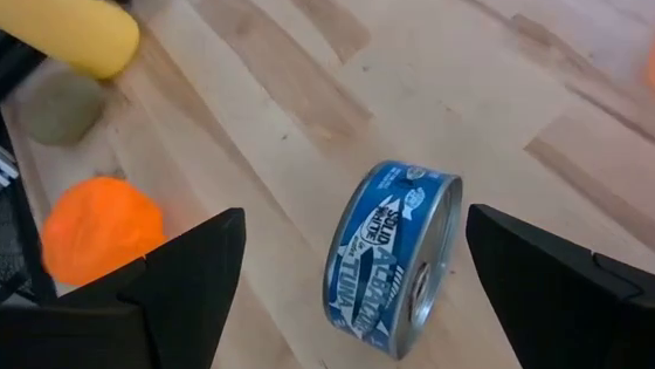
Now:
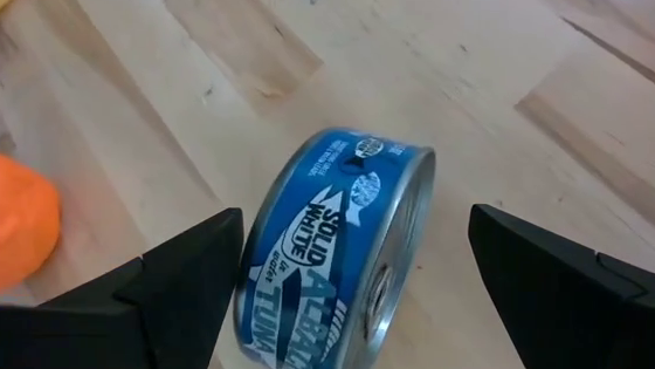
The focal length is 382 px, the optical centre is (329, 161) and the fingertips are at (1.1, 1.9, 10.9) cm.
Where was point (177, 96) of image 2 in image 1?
[258, 140]
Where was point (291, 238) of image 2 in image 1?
[366, 227]
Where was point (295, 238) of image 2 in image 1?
[369, 227]
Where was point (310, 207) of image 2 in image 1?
[379, 208]
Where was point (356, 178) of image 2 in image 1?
[408, 191]
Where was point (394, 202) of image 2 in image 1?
[433, 207]
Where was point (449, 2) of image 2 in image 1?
[471, 70]
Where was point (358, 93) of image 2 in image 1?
[401, 137]
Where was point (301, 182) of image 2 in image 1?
[372, 192]
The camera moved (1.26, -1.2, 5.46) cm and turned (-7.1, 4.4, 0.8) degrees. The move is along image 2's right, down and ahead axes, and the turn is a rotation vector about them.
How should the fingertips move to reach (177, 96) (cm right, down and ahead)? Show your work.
In image 1: (258, 140)
Lens distortion: small
Corrected for the turn = (258, 140) rotated by (7.1, -4.4, -0.8) degrees = (225, 92)
Shift in x = 225 - 177 = 48 px
Pixels from centre = 225 - 329 = -104 px
Depth = (focal length * move right - pixels from centre * move ahead) / shift = (382 * 1.26 - (-104) * 5.46) / 48 = (481.32 - (-567.84)) / 48 = 1049.16 / 48 = 21.9 cm
Right of the camera = (x - centre x) * depth / focal length = (177 - 329) * 21.9 / 382 = -8.7 cm
Down from the camera = (y - centre y) * depth / focal length = (96 - 161) * 21.9 / 382 = -3.7 cm
Offset = (right, down, depth) - fingertips = (-8.7, -3.7, 21.9) - (1.1, 1.9, 10.9) = (-9.8, -5.6, 11.0) cm
Would closing now pinch that exact spot? no
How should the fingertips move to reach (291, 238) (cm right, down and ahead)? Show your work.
In image 1: (366, 227)
Lens distortion: small
Corrected for the turn = (366, 227) rotated by (7.1, -4.4, -0.8) degrees = (337, 179)
Shift in y = 179 - 238 = -59 px
Pixels from centre = 179 - 161 = 18 px
Depth = (focal length * move down - pixels from centre * move ahead) / shift = (382 * (-1.2) - 18 * 5.46) / (-59) = (-458.4 - 98.28) / (-59) = -556.68 / (-59) = 9.4 cm
Right of the camera = (x - centre x) * depth / focal length = (291 - 329) * 9.4 / 382 = -0.9 cm
Down from the camera = (y - centre y) * depth / focal length = (238 - 161) * 9.4 / 382 = 1.9 cm
Offset = (right, down, depth) - fingertips = (-0.9, 1.9, 9.4) - (1.1, 1.9, 10.9) = (-2.0, 0.0, -1.5) cm
Would closing now pinch that exact spot? yes
